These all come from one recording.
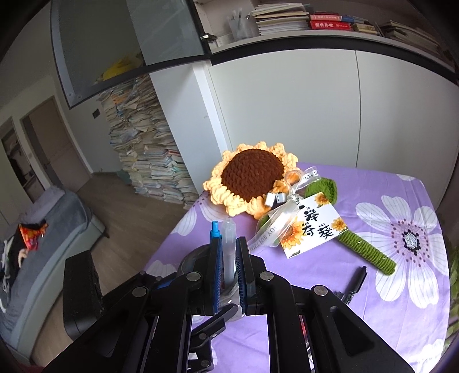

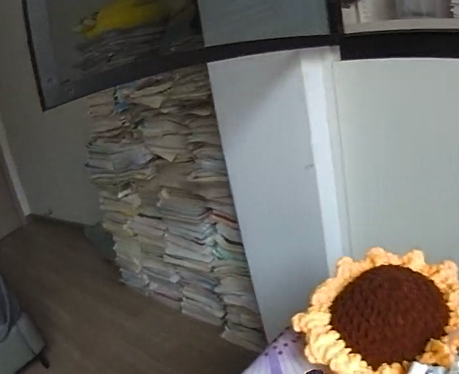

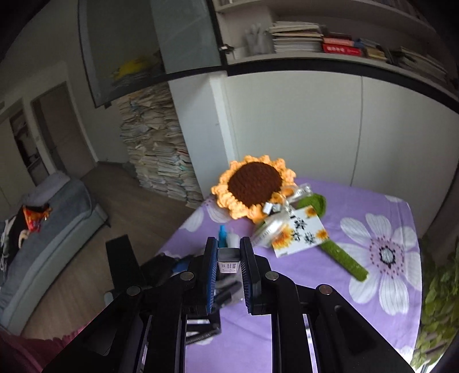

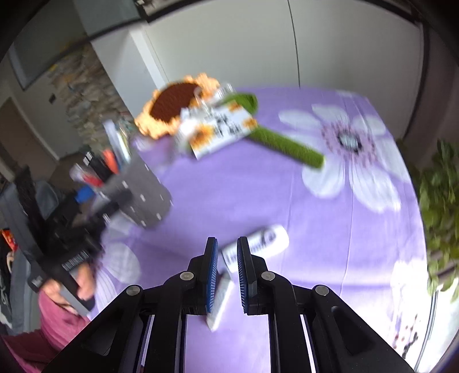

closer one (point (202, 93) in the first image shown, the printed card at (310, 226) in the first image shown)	the printed card at (310, 226) in the first image shown
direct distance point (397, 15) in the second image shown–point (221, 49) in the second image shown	13.2 inches
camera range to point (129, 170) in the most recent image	6.4 inches
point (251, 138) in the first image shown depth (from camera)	26.4 inches
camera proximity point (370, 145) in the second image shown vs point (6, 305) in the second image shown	point (370, 145) in the second image shown
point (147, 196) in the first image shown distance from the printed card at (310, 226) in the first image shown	61.1 inches
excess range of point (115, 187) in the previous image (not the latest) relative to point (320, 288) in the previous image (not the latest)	69.7 inches
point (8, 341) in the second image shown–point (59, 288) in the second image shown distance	29.3 inches
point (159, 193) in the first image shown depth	54.2 inches
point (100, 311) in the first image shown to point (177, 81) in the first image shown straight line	27.8 inches
